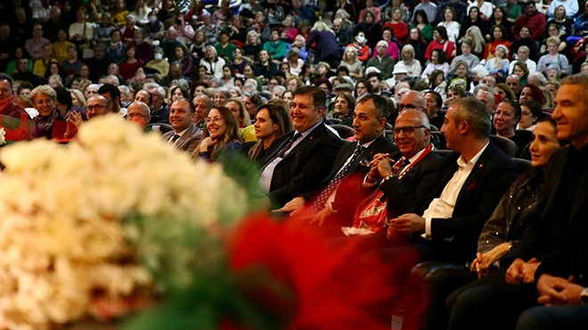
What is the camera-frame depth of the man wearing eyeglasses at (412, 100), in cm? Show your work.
Opposite edges: (397, 104), (426, 104)
Physical size across the line of sight ≈ 20.3 cm
Apparent size = 426 − 397 = 29 px
Focal length ≈ 920 px
Distance from the camera = focal length × physical size / apparent size = 920 × 20.3 / 29 = 644.0 cm
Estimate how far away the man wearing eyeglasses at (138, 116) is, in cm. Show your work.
Opposite edges: (128, 107), (150, 120)
Physical size across the line of sight ≈ 22.5 cm
Apparent size = √((150 − 128)² + (120 − 107)²) = 26 px
Distance from the camera = focal length × physical size / apparent size = 920 × 22.5 / 26 = 796.2 cm
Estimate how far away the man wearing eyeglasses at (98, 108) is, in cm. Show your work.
Opposite edges: (97, 94), (97, 116)
Physical size across the line of sight ≈ 20.5 cm
Apparent size = 116 − 94 = 22 px
Distance from the camera = focal length × physical size / apparent size = 920 × 20.5 / 22 = 857.3 cm
